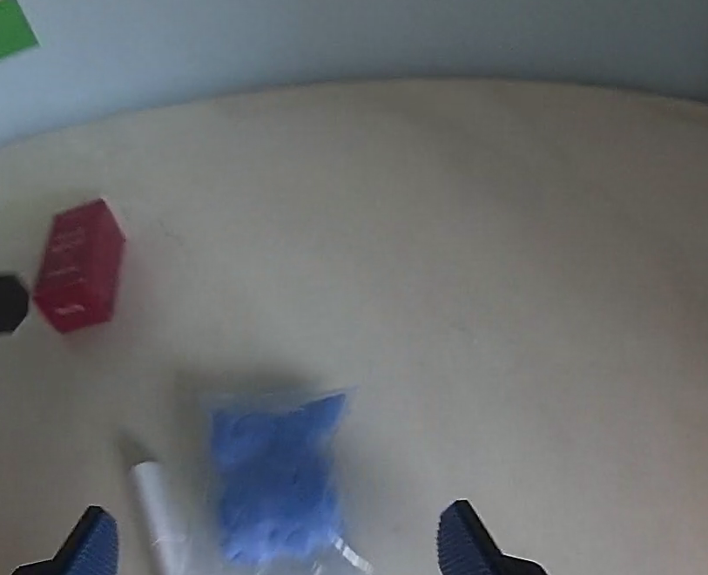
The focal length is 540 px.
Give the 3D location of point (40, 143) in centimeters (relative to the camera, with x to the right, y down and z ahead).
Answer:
(-24.6, -12.8, 37.0)

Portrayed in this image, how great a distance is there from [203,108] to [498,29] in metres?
0.202

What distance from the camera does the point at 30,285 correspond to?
0.249m

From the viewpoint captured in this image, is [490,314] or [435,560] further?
[490,314]

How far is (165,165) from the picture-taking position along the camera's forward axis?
0.987 feet

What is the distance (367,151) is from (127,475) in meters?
0.197

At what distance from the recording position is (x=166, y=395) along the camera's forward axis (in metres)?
0.191

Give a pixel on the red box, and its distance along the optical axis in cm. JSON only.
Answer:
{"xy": [81, 268], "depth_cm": 20.6}

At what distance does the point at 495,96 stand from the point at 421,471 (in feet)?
0.782

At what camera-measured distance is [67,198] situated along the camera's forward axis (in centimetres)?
30.0

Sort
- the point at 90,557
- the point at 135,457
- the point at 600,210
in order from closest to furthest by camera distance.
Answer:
the point at 90,557
the point at 135,457
the point at 600,210

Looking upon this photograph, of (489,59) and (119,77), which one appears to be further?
(119,77)

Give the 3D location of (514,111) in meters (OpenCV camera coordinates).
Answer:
(0.095, -0.105, 0.293)

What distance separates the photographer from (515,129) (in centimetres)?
28.0

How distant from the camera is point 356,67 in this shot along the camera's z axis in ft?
1.119

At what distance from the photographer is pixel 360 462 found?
16.5 centimetres

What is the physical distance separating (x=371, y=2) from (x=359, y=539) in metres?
0.300

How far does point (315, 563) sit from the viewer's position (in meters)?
0.143
